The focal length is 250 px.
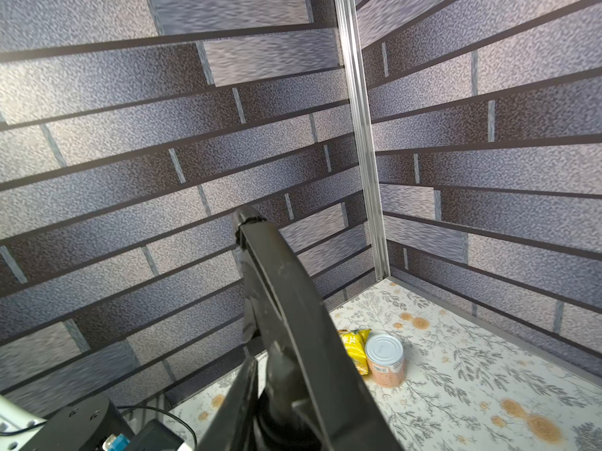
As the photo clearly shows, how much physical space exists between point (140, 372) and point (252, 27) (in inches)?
30.97

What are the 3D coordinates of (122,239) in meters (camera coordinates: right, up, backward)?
(-0.375, -0.027, -0.521)

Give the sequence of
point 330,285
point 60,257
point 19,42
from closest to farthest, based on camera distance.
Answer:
point 19,42 < point 60,257 < point 330,285

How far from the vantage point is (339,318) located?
71.7 cm

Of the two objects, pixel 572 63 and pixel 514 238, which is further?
pixel 514 238

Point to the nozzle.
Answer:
(283,312)

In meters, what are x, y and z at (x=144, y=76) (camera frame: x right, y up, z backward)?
(-0.306, 0.272, -0.489)

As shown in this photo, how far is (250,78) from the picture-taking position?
584 mm

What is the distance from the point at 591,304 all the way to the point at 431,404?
318mm

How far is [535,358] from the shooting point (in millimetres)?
497

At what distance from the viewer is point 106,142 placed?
479 mm

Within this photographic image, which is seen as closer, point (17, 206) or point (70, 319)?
point (17, 206)

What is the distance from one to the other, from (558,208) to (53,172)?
897 mm

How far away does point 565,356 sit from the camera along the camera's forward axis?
1.644 feet

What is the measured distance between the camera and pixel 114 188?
499 millimetres

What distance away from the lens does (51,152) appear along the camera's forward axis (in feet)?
1.462

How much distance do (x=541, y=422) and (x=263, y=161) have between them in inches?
27.15

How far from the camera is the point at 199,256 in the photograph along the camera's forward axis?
60.2cm
